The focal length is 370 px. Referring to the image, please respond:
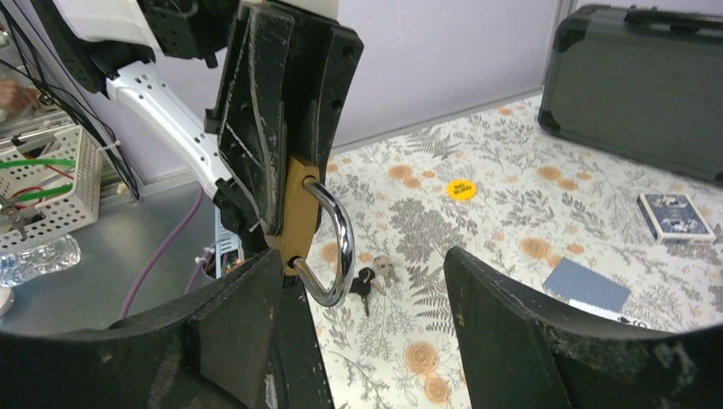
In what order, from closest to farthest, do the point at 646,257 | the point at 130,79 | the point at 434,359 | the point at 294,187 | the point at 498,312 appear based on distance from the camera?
the point at 498,312 → the point at 294,187 → the point at 434,359 → the point at 130,79 → the point at 646,257

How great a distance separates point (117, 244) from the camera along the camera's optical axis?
2.178 feet

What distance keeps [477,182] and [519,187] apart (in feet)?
0.23

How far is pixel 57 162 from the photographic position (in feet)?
2.76

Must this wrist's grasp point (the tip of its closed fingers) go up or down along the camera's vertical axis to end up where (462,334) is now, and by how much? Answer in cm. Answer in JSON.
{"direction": "down", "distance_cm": 2.3}

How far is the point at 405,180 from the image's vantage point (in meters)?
0.69

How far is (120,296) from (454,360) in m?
0.51

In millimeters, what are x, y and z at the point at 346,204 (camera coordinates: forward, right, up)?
(659, -33, 7)

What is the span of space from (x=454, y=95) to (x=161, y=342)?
0.93 meters

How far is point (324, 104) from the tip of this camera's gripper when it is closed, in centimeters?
11.4

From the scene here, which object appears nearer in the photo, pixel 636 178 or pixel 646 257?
pixel 646 257

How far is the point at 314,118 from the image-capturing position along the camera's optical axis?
225 mm

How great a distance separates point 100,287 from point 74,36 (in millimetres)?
381

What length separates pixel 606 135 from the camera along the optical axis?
64.2 centimetres

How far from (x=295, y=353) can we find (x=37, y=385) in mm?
457

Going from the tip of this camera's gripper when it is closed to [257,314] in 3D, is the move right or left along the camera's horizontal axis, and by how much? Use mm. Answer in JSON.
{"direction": "left", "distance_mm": 32}

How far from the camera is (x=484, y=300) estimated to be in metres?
0.10

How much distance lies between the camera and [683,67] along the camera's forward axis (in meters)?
0.51

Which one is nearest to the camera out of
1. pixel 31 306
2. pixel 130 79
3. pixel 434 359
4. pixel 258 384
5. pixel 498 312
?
pixel 498 312

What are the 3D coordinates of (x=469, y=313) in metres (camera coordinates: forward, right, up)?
(0.113, 0.032, -0.032)

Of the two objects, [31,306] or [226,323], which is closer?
[226,323]

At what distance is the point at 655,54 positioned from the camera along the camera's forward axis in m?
0.53

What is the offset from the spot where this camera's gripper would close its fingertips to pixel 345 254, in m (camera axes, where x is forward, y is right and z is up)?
(0.021, -0.008, -0.003)

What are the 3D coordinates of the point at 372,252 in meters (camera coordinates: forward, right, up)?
(0.572, 0.011, -0.068)

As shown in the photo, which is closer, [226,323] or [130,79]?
[226,323]

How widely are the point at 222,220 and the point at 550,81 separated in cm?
60.5

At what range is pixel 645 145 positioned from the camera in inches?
23.89
